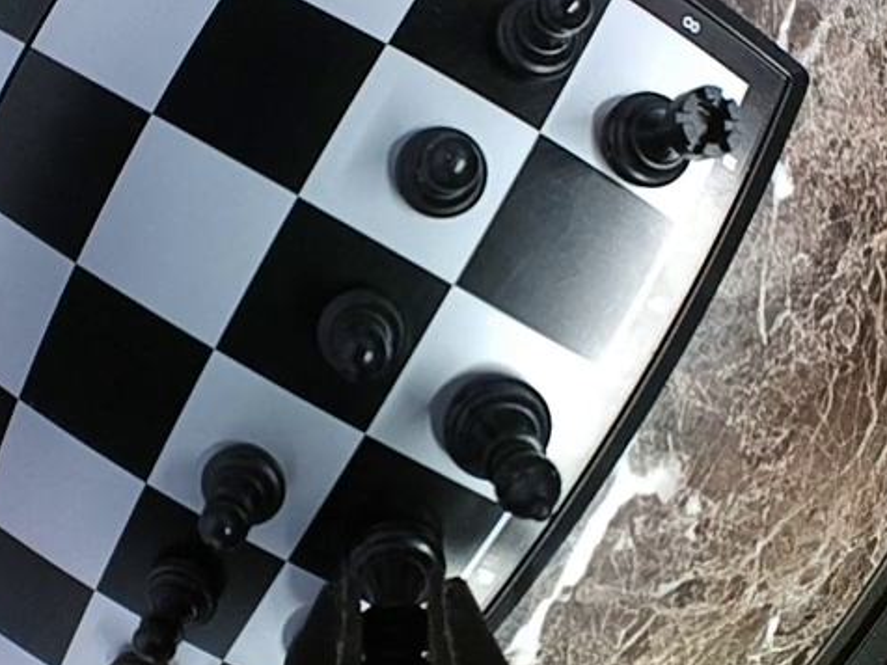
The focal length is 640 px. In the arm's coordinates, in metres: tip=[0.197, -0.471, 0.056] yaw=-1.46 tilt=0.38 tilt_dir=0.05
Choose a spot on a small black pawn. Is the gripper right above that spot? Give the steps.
Small black pawn: at (241, 479)
Where the gripper would land: (393, 566)
Gap right in the picture ~ -0.026 m
Gap up in the picture ~ 0.017 m
Picture right, in the arm's axes = (cos(yaw), sin(yaw)) = (cos(-1.46), sin(-1.46)) = (0.111, -0.994)
Picture up, in the arm's axes = (-sin(yaw), cos(yaw)) = (0.994, 0.111)
Move = gap right * picture right + gap up * picture up = -0.026 * (0.111, -0.994) + 0.017 * (0.994, 0.111) = (0.014, 0.028) m
Target = tip + move = (0.197, -0.471) + (0.014, 0.028) = (0.211, -0.443) m
Distance to move = sqrt(0.014**2 + 0.028**2) = 0.031 m
Lined up (within 0.02 m)? 0.031 >= 0.02, so no
